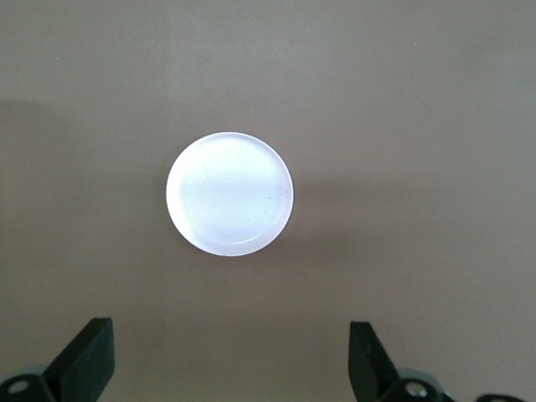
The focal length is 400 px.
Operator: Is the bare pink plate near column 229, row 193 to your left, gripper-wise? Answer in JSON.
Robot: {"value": true}
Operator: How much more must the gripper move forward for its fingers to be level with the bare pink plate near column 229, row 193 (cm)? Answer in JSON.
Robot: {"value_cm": 44.3}
